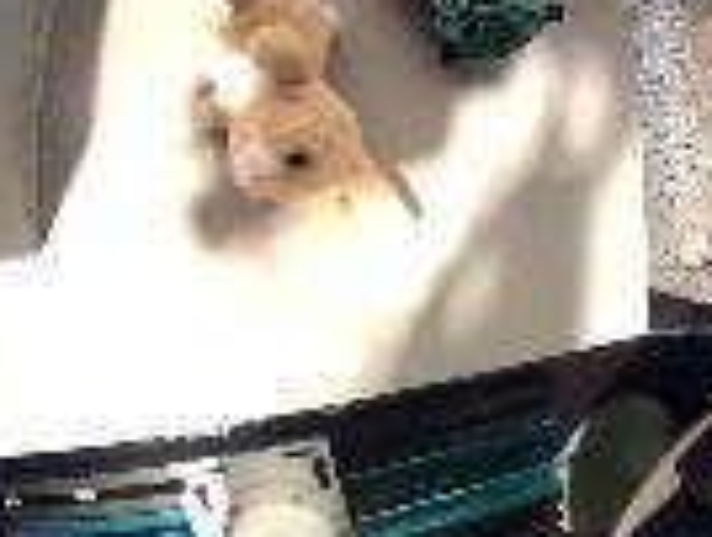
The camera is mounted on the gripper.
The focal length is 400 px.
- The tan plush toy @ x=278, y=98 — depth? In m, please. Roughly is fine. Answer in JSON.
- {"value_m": 0.21}
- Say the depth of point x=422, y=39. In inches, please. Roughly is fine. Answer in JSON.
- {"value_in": 11}
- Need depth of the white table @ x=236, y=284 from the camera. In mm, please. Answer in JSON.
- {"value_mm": 284}
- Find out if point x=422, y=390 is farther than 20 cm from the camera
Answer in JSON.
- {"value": true}
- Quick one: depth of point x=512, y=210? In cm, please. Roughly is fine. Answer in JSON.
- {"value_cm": 30}
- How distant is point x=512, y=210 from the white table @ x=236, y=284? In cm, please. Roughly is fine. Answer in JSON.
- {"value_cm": 21}
